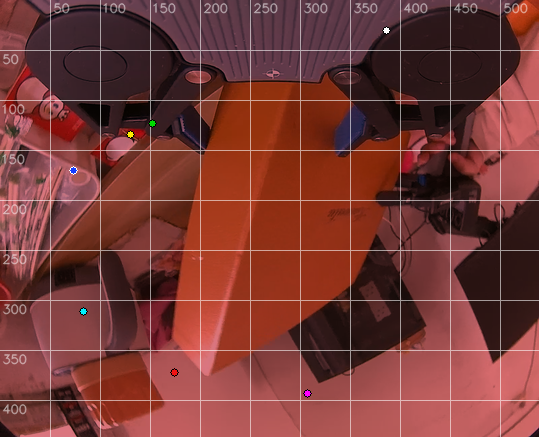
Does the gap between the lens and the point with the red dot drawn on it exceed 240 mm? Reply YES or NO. YES
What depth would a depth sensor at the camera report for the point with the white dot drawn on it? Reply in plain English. Approximately 39 mm.
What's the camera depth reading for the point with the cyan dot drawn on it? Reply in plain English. I'd say 220 mm.
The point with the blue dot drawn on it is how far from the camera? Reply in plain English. 156 mm from the camera.
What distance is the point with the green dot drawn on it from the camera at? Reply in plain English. The point with the green dot drawn on it sits about 80 mm away.
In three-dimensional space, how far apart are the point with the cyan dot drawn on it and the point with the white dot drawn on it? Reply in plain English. Roughly 346 mm in a straight line.
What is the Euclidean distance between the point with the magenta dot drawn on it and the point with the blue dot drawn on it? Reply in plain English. Somewhere around 1024 mm.
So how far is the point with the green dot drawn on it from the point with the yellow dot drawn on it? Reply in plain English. It comes to 136 mm.
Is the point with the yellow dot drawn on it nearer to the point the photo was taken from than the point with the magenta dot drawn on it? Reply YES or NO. YES
